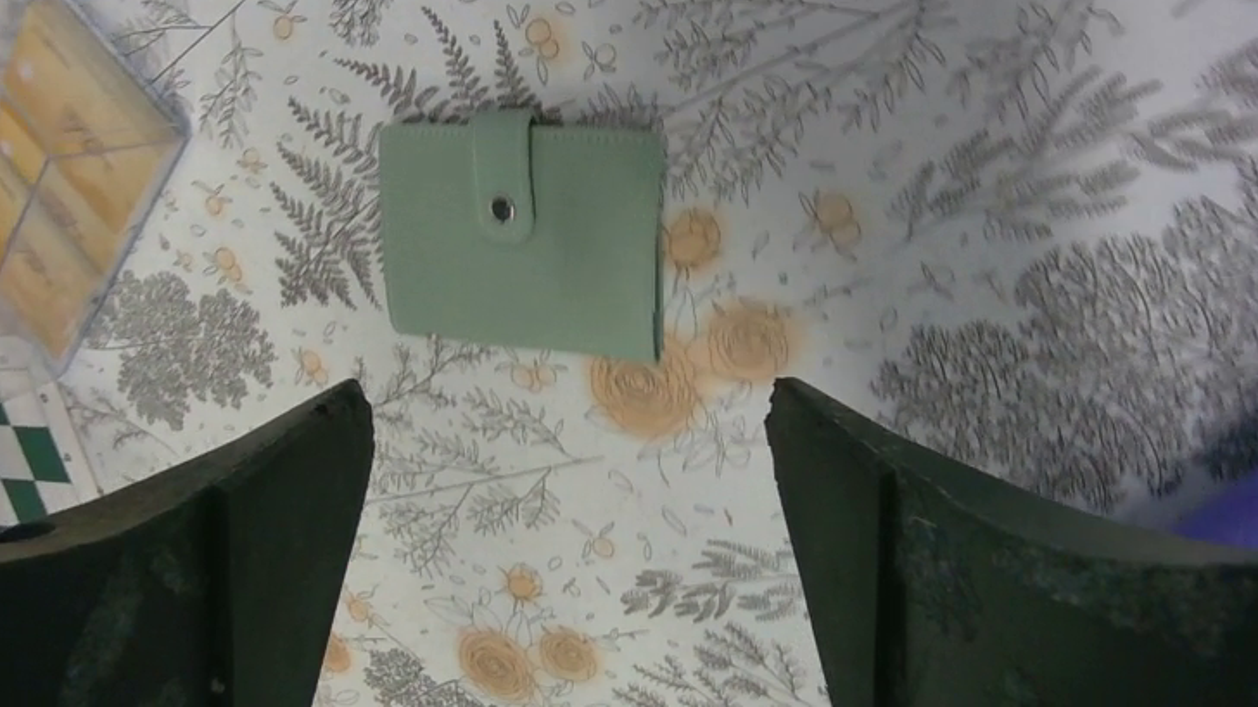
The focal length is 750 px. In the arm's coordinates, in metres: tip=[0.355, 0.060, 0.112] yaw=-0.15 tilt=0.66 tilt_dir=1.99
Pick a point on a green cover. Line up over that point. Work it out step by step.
Green cover: at (522, 201)
Where the gripper would land: (704, 256)
Offset right in the picture ≈ -0.056 m
Offset up in the picture ≈ 0.017 m
Picture right, in the arm's axes = (cos(yaw), sin(yaw)) = (cos(-0.15), sin(-0.15)) = (0.989, -0.149)
Picture up, in the arm's axes = (-sin(yaw), cos(yaw)) = (0.149, 0.989)
Move = offset right × picture right + offset up × picture up = -0.056 × (0.989, -0.149) + 0.017 × (0.149, 0.989) = (-0.053, 0.025) m
New position = tip + move = (0.355, 0.060) + (-0.053, 0.025) = (0.302, 0.085) m
Length of the move = √((-0.053)² + 0.025²) = 0.059 m
Lined up to begin with (within 0.02 m)? 0.059 ≥ 0.02, so no
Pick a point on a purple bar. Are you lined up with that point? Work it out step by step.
Purple bar: at (1251, 515)
Where the gripper would land: (704, 256)
Offset right in the picture ≈ 0.148 m
Offset up in the picture ≈ -0.047 m
Picture right, in the arm's axes = (cos(yaw), sin(yaw)) = (cos(-0.15), sin(-0.15)) = (0.989, -0.149)
Picture up, in the arm's axes = (-sin(yaw), cos(yaw)) = (0.149, 0.989)
Move = offset right × picture right + offset up × picture up = 0.148 × (0.989, -0.149) + (-0.047) × (0.149, 0.989) = (0.139, -0.069) m
New position = tip + move = (0.355, 0.060) + (0.139, -0.069) = (0.494, -0.009) m
Length of the move = √(0.139² + (-0.069)²) = 0.155 m
Lined up (within 0.02 m)? 0.155 ≥ 0.02, so no
